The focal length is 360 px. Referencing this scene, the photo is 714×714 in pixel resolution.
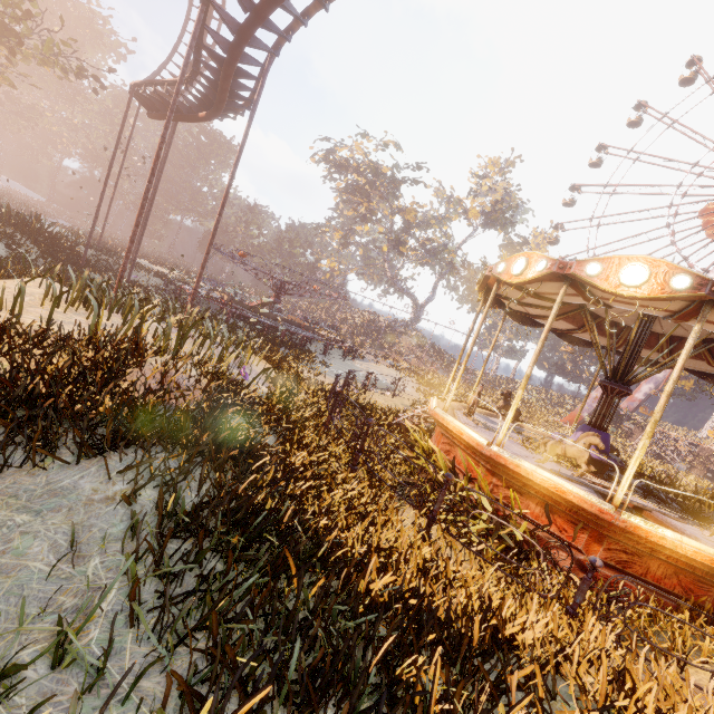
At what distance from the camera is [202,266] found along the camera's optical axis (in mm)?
12070

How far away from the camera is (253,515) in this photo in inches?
130

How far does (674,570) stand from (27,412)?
879 cm

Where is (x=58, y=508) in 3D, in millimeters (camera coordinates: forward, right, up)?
(2785, -2328, -1179)

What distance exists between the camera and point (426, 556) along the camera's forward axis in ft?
16.4

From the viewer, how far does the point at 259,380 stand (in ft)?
34.7

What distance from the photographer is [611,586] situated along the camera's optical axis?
565 centimetres

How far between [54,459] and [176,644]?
8.00 feet

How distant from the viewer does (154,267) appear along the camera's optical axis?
1367 inches

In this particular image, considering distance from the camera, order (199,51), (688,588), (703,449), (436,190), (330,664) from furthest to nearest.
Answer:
(436,190), (703,449), (199,51), (688,588), (330,664)

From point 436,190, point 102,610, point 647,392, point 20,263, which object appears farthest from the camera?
point 436,190

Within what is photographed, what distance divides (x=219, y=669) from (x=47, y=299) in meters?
9.42

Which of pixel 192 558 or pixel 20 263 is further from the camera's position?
pixel 20 263

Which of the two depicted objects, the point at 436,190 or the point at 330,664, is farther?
the point at 436,190

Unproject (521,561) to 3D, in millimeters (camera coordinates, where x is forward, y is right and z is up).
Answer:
(6230, 2872, -3573)

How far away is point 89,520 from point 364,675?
236cm

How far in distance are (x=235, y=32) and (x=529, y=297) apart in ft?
36.0

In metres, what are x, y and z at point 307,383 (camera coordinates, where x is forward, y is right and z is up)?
(12.84, -1.79, -0.94)

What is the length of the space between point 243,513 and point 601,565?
4.29 metres

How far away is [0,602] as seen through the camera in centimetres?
192

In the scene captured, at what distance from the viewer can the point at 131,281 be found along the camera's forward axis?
20.7 m

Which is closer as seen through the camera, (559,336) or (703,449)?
(559,336)

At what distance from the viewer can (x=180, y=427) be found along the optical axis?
4.45m
